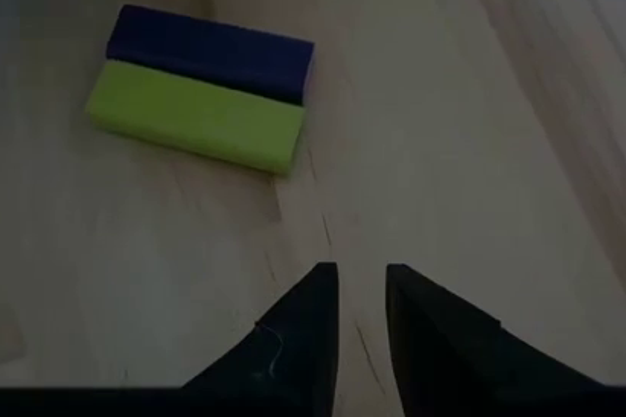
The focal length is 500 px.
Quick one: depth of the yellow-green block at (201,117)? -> 17.5cm or so.
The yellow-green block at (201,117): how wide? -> Best guess: 2.5cm.
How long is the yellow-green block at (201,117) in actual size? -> 7.5cm.
